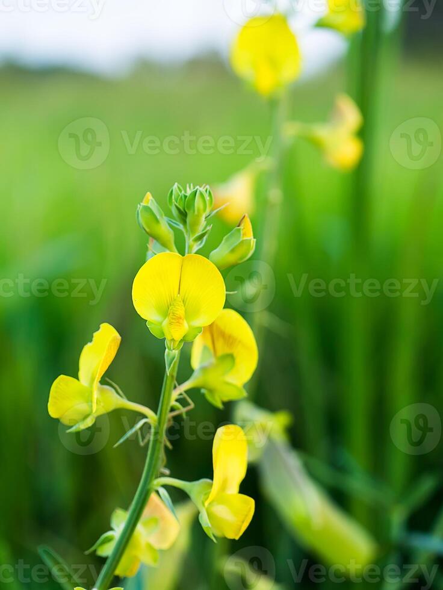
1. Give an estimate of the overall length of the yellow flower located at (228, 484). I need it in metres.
0.020 metres
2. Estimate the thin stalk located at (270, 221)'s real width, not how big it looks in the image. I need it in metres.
0.004 metres
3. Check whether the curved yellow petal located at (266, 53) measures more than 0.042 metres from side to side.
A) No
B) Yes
A)
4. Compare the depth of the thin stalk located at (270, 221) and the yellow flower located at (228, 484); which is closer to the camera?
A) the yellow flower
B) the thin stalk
A)
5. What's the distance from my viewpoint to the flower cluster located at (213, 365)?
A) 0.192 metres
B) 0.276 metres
A)
